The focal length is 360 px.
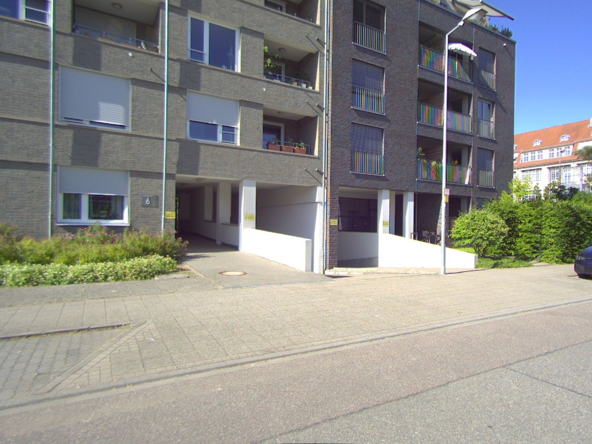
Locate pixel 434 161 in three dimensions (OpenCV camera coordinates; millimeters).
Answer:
(7935, -3360, 20490)

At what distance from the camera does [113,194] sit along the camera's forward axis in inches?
519

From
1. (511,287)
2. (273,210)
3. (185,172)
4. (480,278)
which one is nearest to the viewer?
(511,287)

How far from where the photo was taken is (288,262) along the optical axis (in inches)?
448

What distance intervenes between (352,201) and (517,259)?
44.9 feet

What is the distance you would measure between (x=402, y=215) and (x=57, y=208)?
49.3 feet

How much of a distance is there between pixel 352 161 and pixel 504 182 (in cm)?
874

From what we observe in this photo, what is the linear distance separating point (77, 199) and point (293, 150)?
8340 millimetres

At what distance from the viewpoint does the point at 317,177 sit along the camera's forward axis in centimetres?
1660

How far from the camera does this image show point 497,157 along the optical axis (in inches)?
884

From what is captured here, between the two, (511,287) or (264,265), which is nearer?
(511,287)

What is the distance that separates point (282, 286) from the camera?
812cm

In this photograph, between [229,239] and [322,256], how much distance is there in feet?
14.0

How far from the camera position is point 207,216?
21080 mm

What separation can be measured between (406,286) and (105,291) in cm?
639

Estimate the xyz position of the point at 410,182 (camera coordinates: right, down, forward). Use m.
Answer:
(6.08, -2.01, 18.92)

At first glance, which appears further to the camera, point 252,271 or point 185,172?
point 185,172

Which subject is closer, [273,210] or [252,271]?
[252,271]

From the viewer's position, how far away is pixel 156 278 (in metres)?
8.70

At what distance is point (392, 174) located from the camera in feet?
60.0

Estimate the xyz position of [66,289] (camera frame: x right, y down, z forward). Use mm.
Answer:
(-4437, 1255, 7336)

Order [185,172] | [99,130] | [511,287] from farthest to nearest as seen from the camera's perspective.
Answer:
1. [185,172]
2. [99,130]
3. [511,287]

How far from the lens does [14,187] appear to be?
1157cm
